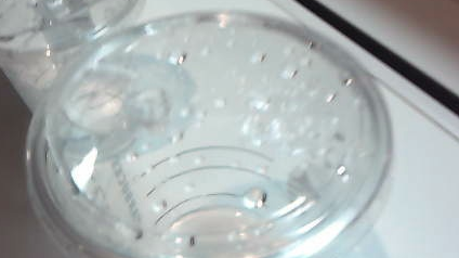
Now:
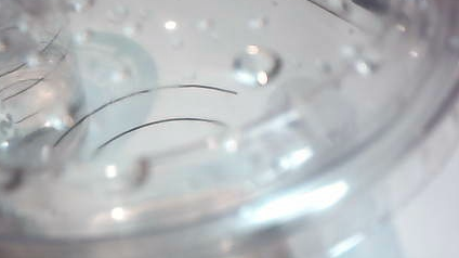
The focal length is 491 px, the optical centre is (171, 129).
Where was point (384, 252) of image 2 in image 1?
[352, 253]
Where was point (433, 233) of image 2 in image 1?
[392, 244]
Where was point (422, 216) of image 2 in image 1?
[386, 231]
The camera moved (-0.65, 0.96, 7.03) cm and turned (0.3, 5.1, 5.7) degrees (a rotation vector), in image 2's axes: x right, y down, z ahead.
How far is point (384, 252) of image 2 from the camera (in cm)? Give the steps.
Match in image 1: (352, 253)
Lens distortion: small
Without the rotation = (352, 253) rotated by (-0.3, -5.1, -5.7) degrees = (315, 236)
Shift in x = 315 - 384 = -69 px
Pixels from centre = 315 - 171 = 144 px
Depth = (focal length * move right - pixels from centre * move ahead) / shift = (491 * (-0.65) - 144 * 7.03) / (-69) = (-319.15 - 1012.32) / (-69) = -1331.47 / (-69) = 19.3 cm
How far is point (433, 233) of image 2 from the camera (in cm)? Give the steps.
Match in image 1: (392, 244)
Lens distortion: small
Without the rotation = (392, 244) rotated by (-0.3, -5.1, -5.7) degrees = (352, 223)
Shift in x = 352 - 433 = -81 px
Pixels from centre = 352 - 171 = 181 px
Depth = (focal length * move right - pixels from centre * move ahead) / shift = (491 * (-0.65) - 181 * 7.03) / (-81) = (-319.15 - 1272.43) / (-81) = -1591.58 / (-81) = 19.6 cm
